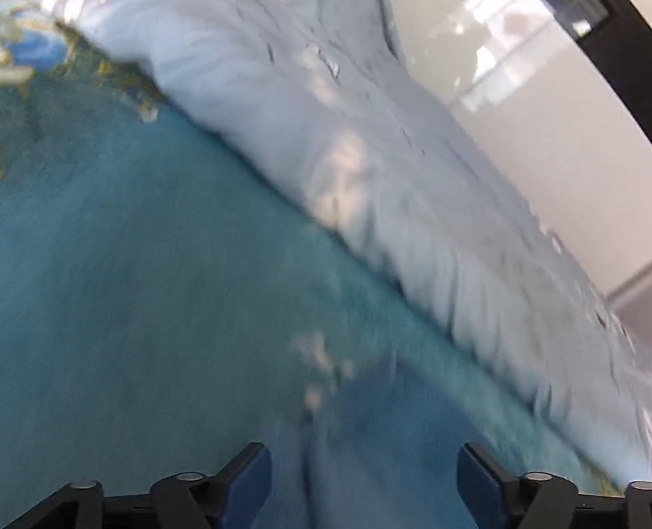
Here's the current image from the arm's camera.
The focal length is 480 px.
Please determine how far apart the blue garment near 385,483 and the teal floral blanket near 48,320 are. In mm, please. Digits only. 193
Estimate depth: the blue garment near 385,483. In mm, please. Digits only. 247
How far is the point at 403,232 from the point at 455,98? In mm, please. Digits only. 1334
